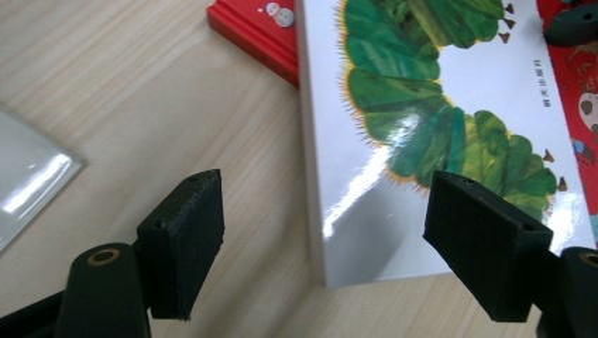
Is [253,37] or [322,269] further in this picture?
[253,37]

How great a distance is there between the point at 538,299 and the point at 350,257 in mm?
56

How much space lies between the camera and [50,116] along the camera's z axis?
118 mm

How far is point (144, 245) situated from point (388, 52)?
0.380 ft

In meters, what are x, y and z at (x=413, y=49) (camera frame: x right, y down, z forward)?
(0.050, -0.052, 0.133)

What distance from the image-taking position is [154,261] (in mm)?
65

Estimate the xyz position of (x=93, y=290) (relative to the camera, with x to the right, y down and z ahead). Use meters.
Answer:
(-0.036, 0.022, 0.054)

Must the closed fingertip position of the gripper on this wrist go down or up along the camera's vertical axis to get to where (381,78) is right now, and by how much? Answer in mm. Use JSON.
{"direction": "up", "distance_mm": 45}

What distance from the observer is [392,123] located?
124 mm

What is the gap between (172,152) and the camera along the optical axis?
12.6 centimetres

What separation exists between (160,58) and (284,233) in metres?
0.092

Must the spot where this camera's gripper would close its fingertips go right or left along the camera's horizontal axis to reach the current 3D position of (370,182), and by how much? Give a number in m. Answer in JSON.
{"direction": "right", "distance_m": 0.018}

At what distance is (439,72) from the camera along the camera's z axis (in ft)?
0.439

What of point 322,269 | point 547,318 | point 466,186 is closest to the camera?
point 547,318

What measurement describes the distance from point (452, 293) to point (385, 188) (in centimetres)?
7.1

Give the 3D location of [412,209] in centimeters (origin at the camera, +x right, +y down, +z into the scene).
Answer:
(4.4, 1.6, 11.8)

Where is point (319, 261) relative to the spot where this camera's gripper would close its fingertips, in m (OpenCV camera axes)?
(-0.002, 0.027, -0.001)

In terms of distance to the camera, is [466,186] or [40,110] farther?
[40,110]

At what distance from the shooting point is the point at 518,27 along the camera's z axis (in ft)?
0.492

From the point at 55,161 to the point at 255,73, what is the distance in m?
0.086

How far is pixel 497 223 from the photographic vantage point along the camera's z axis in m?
0.070

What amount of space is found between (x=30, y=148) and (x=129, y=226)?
0.046m

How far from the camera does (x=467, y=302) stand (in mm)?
146

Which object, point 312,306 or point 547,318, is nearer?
point 547,318

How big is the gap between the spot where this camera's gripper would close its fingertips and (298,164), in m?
0.028

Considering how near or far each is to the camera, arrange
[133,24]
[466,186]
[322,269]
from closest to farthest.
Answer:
1. [466,186]
2. [322,269]
3. [133,24]

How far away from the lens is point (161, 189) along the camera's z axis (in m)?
0.123
